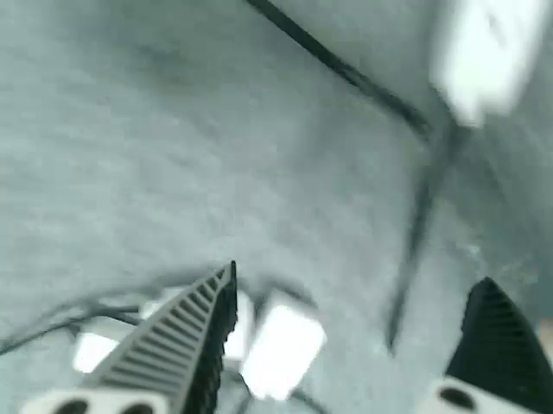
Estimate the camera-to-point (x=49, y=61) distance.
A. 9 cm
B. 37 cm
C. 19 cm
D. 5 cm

C

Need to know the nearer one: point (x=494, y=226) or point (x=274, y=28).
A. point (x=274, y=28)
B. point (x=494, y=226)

A

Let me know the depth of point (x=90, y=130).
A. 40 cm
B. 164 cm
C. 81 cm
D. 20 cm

D

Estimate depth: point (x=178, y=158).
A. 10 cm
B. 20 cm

B

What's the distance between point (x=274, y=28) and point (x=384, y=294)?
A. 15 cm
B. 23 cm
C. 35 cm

A

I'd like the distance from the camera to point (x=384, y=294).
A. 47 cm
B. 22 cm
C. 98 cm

B

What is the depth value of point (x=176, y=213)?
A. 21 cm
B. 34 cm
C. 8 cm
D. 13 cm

A

